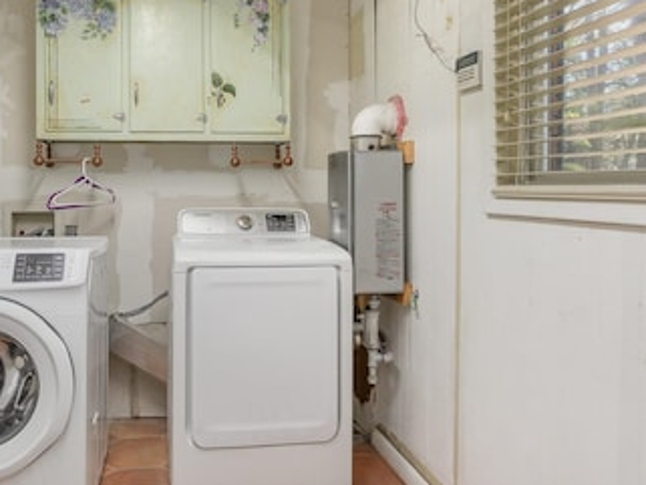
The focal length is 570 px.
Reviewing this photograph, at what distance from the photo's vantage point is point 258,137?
2.69 metres

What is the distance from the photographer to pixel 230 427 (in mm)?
2072

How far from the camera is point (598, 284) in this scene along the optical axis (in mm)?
1424

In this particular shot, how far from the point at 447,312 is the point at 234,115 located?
131cm

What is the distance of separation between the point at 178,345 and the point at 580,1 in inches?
63.0

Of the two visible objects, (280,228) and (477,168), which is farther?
(280,228)

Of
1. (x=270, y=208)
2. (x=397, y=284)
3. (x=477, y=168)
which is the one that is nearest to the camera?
(x=477, y=168)

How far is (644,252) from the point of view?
129 centimetres

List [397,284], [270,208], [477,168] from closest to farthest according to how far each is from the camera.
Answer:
[477,168], [397,284], [270,208]

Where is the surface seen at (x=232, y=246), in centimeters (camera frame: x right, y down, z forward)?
(-37, 1, 223)

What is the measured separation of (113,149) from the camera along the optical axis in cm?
273

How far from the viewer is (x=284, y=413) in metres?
2.12

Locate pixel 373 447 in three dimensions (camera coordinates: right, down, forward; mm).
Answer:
(201, 920, 2753)

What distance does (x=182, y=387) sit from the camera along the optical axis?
2.03 m

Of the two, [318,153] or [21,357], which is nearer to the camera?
[21,357]

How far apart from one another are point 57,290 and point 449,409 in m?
1.39

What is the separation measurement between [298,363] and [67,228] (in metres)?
1.40

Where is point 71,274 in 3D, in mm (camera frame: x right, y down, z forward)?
(-844, 107, 1806)

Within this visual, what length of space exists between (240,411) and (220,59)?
5.12 ft

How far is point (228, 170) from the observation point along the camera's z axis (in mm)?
2911

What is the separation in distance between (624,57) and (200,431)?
5.57 ft

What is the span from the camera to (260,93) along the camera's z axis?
2.66 metres
